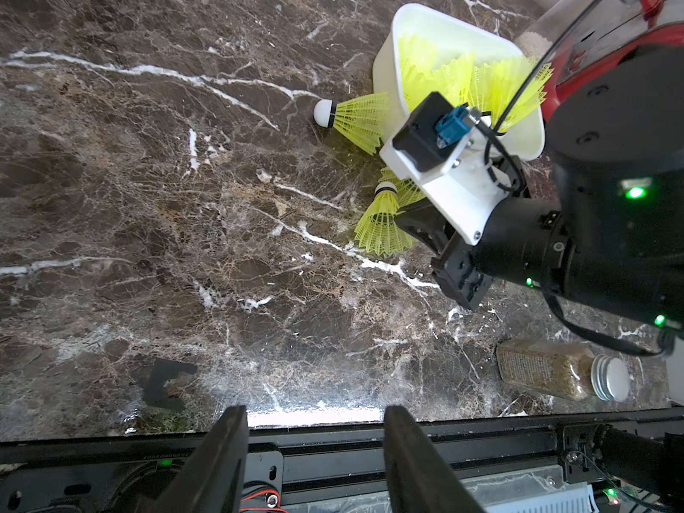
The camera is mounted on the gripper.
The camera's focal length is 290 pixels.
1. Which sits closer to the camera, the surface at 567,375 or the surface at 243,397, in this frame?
the surface at 243,397
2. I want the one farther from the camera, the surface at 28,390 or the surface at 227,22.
the surface at 227,22
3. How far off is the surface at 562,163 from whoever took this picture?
126 millimetres
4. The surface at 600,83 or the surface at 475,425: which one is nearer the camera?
the surface at 600,83
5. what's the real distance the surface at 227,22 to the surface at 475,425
534 millimetres
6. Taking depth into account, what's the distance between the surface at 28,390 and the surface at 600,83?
382 millimetres
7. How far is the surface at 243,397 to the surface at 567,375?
349 millimetres
